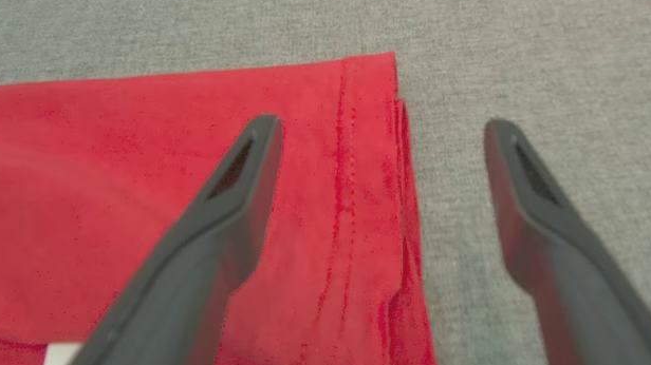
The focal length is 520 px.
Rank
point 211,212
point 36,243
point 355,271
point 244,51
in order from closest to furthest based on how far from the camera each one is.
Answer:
point 211,212 → point 355,271 → point 36,243 → point 244,51

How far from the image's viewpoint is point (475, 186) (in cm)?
14.6

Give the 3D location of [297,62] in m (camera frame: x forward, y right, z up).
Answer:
(0.179, -0.010, 0.042)

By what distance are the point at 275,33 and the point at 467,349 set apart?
0.126 m

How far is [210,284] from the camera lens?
0.253 feet

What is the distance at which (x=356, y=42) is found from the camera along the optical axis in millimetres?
181

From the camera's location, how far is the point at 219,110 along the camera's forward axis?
6.77 inches

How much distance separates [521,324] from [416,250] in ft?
0.102

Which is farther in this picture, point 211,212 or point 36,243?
point 36,243

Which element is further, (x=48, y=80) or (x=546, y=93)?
(x=48, y=80)

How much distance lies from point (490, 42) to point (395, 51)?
0.034m

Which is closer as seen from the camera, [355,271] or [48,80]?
[355,271]

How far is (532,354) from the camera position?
12.2 cm

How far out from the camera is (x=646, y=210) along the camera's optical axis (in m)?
0.134

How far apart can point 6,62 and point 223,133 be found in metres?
0.098

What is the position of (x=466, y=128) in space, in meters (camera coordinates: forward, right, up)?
(0.156, 0.043, 0.017)

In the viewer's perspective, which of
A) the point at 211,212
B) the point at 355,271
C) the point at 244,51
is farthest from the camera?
the point at 244,51

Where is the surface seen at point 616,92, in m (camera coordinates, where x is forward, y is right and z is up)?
(0.154, 0.093, 0.028)

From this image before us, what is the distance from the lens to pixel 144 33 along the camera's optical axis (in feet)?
0.657

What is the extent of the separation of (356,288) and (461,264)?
0.029 meters

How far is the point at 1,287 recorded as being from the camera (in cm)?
15.0

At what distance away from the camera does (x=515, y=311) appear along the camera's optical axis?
0.418 ft

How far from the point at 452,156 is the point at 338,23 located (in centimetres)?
7.1
